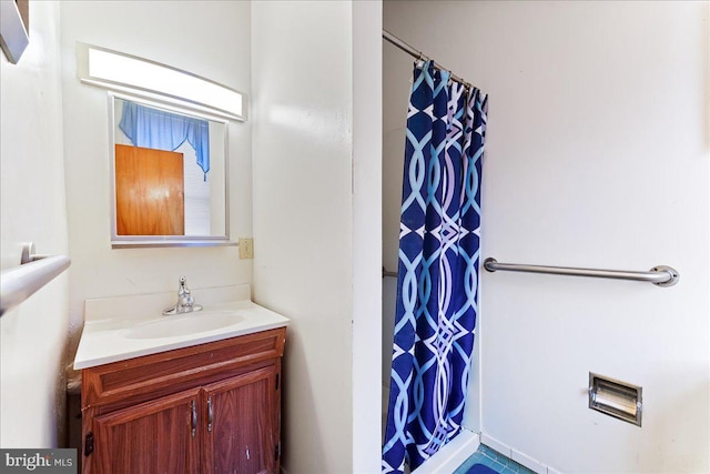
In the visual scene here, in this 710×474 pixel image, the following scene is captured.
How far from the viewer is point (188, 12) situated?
1337 mm

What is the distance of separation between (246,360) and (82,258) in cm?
76

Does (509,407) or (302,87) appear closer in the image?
(302,87)

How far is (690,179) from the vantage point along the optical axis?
99cm

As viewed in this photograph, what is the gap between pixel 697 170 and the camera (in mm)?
978

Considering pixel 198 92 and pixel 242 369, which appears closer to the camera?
pixel 242 369

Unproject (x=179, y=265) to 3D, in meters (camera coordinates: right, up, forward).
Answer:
(-0.81, -0.13, 1.32)

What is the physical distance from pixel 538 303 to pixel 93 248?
1.92 meters

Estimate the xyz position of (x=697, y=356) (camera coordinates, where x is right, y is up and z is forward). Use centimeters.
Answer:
(117, -41, 99)

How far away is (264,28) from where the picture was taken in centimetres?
138

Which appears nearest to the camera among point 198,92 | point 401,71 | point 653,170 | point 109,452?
point 109,452

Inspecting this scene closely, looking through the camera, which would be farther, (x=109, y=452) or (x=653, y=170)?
(x=653, y=170)

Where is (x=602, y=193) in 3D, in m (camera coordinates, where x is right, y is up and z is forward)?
(1.00, 0.18, 1.16)

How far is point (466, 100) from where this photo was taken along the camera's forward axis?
1.41 meters

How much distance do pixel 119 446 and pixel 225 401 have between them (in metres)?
0.30

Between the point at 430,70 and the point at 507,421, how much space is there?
66.8 inches

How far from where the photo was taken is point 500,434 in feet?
4.78

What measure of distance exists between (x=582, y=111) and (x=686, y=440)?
127 centimetres

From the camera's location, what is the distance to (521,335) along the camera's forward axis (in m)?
1.39

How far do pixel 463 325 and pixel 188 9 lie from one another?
2.01 metres

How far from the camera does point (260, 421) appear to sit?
111 centimetres

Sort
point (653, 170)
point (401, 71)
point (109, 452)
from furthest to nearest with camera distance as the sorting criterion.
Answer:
point (401, 71) → point (653, 170) → point (109, 452)

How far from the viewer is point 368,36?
91 cm
